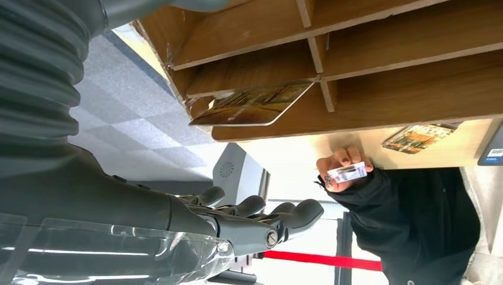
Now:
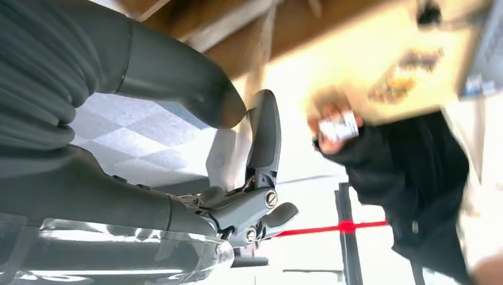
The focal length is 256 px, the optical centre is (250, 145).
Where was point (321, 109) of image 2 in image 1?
[333, 145]
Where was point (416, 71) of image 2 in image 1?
[436, 128]
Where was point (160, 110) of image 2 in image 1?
[179, 109]
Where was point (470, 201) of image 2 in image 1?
[475, 268]
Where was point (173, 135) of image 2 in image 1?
[188, 134]
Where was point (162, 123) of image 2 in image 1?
[179, 121]
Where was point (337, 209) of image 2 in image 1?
[337, 240]
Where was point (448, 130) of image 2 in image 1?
[464, 189]
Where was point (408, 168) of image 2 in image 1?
[414, 219]
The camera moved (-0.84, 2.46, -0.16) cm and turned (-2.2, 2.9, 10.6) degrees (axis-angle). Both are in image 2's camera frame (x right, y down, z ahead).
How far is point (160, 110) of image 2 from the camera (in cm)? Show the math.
Same point in image 1: (179, 109)
Lens distortion: small
With the camera's turn undone = (179, 109) rotated by (2.2, -2.9, -10.6) degrees = (158, 114)
Parallax in y = 114 - 110 = 4 px, too small to triangulate
Depth ≈ 197.4 cm
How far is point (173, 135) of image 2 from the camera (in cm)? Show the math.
Same point in image 1: (188, 134)
Lens distortion: small
With the camera's turn undone = (188, 134) rotated by (2.2, -2.9, -10.6) degrees = (172, 137)
Parallax in y = 137 - 135 = 2 px, too small to triangulate
Depth ≈ 237.8 cm
